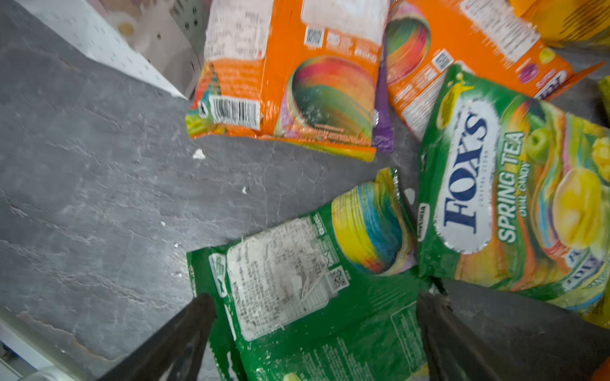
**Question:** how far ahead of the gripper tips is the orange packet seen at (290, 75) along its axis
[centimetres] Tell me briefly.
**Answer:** About 9.0 centimetres.

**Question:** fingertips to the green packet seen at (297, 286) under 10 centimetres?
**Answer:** Yes.

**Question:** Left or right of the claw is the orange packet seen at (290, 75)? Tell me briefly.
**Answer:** left

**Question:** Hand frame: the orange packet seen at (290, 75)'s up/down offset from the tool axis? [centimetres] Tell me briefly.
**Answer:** A correction of 8.3 centimetres up.

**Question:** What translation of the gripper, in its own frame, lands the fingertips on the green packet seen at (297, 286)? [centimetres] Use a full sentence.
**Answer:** The gripper should go 0.9 centimetres left, 3.0 centimetres down and 3.4 centimetres forward.

